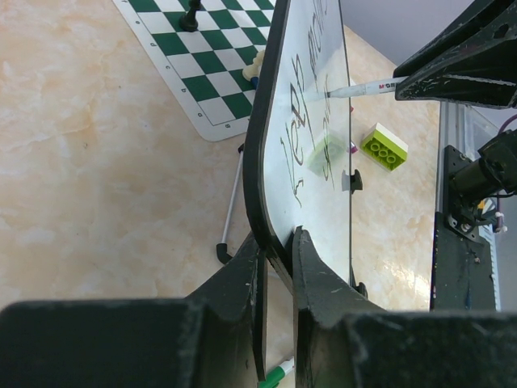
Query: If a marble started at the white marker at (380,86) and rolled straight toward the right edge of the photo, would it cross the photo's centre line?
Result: no
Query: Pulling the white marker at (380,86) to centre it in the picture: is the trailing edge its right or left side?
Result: right
